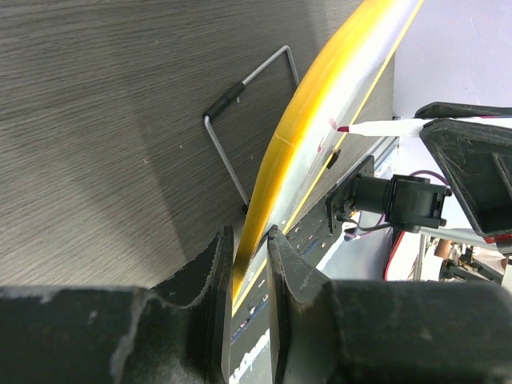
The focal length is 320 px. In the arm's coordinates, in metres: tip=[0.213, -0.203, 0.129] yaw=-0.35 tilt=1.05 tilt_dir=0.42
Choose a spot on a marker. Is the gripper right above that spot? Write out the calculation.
Marker: at (408, 127)
Going straight down, the gripper lands at: (118, 195)
Offset right in the picture ≈ 0.078 m
Offset up in the picture ≈ 0.049 m
Picture right, in the arm's axes = (cos(yaw), sin(yaw)) = (cos(-0.35), sin(-0.35)) = (0.939, -0.343)
Picture up, in the arm's axes = (-sin(yaw), cos(yaw)) = (0.343, 0.939)
Move = offset right · picture right + offset up · picture up = 0.078 · (0.939, -0.343) + 0.049 · (0.343, 0.939) = (0.090, 0.019) m
New position = tip + move = (0.213, -0.203) + (0.090, 0.019) = (0.303, -0.184) m
Length of the move = √(0.090² + 0.019²) = 0.092 m
Lined up (within 0.02 m)? 0.092 ≥ 0.02, so no
